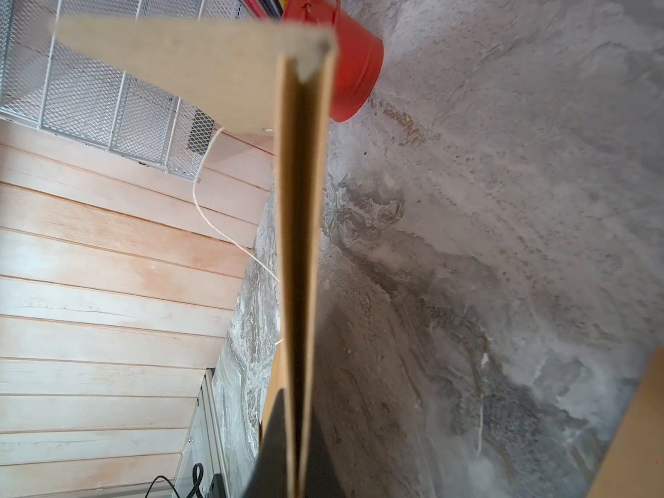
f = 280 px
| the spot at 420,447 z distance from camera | 18.6 centimetres |
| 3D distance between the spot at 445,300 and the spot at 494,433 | 6.9 centimetres |
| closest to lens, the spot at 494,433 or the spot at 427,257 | the spot at 494,433 |
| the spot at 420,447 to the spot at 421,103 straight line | 24.0 centimetres |
